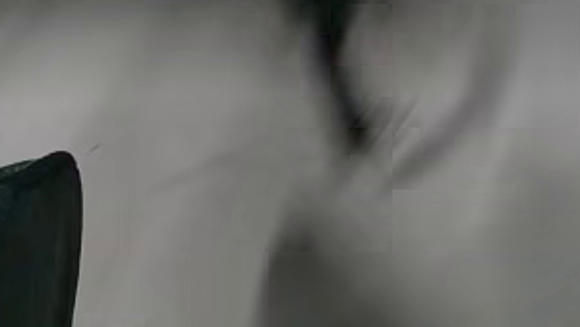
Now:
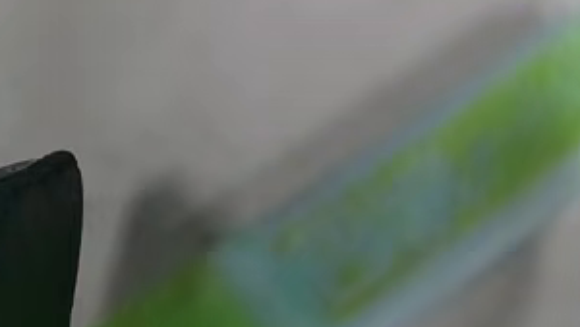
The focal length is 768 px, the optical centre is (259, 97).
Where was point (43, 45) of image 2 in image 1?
[231, 280]
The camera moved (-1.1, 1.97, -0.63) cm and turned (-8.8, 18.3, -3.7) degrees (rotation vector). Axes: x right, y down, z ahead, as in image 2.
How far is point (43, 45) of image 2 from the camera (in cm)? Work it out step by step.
In image 1: (231, 280)
Lens distortion: small
Without the rotation = (231, 280) rotated by (8.8, -18.3, 3.7) degrees = (-32, 155)
Parallax in y = 155 - 45 = 110 px
Pixels from centre = 155 - 97 = 58 px
Depth = (focal length · move down - pixels from centre · move ahead) / parallax = (768 · 1.97 - 58 · (-0.63)) / 110 = (1512.96 - (-36.54)) / 110 = 1549.5 / 110 = 14.1 cm
